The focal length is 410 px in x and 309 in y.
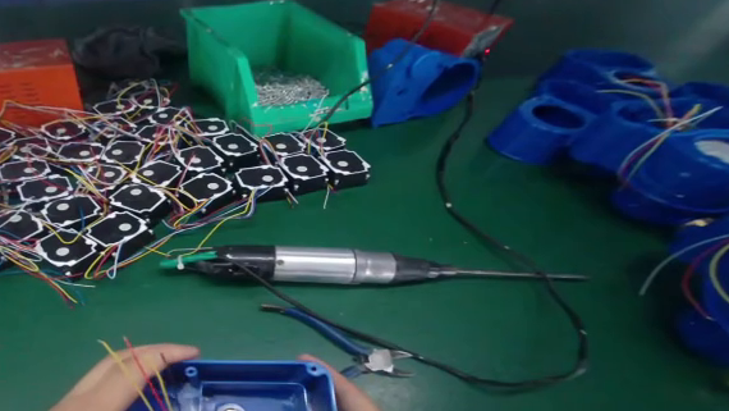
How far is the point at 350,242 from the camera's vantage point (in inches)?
16.01

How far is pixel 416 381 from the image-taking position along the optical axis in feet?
0.993

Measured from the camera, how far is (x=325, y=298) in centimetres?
34.5

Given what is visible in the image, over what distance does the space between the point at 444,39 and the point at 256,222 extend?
42.9cm

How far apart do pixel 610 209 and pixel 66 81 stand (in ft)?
1.989

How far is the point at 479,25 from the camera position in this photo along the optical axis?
0.650 m

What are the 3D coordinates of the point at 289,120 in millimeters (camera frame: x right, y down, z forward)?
(-86, -129, 483)

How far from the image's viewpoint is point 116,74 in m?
0.569

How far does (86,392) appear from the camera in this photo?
134 mm

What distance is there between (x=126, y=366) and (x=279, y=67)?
2.065ft

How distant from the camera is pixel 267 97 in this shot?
51.6 centimetres

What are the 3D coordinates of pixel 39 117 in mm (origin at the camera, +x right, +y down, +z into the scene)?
(-367, -145, 403)

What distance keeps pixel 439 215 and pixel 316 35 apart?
33.7 centimetres

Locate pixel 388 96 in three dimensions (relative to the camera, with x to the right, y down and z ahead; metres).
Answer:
(0.021, -0.170, 0.557)

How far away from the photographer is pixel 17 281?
0.258 metres

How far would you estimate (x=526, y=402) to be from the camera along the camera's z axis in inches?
12.55

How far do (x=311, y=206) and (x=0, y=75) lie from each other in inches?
14.89

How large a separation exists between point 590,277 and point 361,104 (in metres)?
0.326
